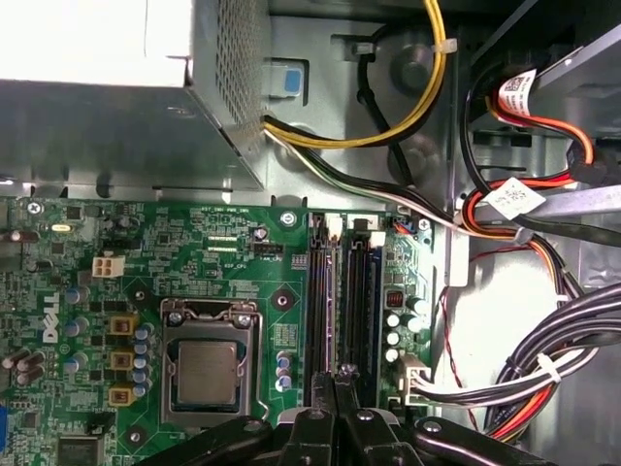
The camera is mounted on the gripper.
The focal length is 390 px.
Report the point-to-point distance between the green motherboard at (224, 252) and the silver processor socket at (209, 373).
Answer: about 6.3 cm
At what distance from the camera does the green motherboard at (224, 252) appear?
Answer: about 20.4 cm
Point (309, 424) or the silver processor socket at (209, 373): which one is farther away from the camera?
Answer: the silver processor socket at (209, 373)
